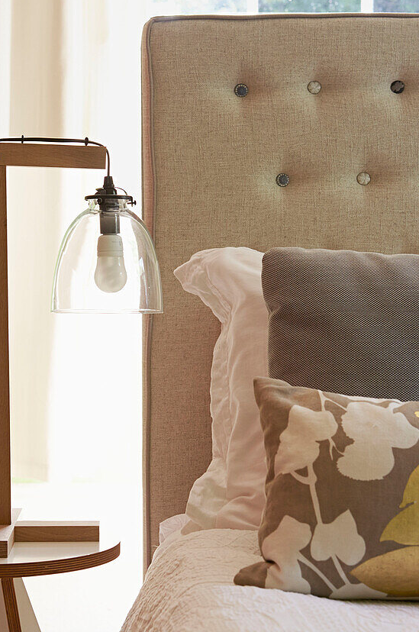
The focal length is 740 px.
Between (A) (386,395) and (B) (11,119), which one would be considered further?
(B) (11,119)

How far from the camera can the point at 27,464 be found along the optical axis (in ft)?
7.80

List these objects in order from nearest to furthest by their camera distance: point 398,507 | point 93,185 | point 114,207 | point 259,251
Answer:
point 398,507 < point 114,207 < point 259,251 < point 93,185

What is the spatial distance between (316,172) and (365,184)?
4.1 inches

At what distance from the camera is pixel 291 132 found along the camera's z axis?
1.47m

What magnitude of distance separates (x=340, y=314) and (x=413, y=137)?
0.58 m

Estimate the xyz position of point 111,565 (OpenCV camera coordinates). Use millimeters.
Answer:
(-281, 714, 2147)

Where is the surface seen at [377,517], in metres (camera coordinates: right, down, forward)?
(0.18, 0.22, 0.82)

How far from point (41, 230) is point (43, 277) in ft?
0.50

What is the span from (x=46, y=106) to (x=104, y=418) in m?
1.04

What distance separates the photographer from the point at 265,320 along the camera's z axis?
122cm

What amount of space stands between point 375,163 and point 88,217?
0.72 metres

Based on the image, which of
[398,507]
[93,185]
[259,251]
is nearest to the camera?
[398,507]

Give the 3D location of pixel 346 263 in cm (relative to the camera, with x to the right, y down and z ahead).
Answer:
(21, -8, 114)

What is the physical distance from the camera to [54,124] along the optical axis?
7.70ft

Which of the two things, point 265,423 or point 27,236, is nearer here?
point 265,423

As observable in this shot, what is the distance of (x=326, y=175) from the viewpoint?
1476mm

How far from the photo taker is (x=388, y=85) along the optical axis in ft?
4.91

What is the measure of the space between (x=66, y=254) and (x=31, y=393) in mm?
1493

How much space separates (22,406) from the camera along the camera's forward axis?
2.40 meters

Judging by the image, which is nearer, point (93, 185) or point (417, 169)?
point (417, 169)

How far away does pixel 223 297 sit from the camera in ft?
4.17

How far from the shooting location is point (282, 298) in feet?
3.63
